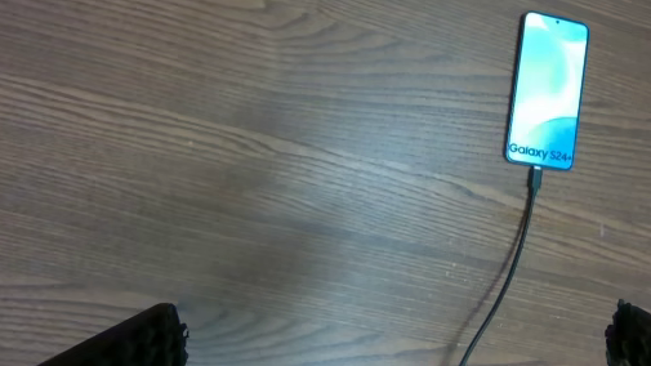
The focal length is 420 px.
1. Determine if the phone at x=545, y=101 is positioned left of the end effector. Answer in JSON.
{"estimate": false}
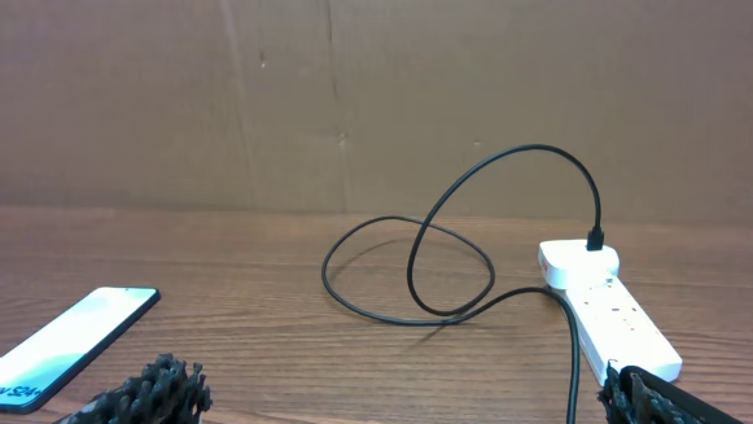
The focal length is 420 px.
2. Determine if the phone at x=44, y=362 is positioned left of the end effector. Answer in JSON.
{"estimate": true}
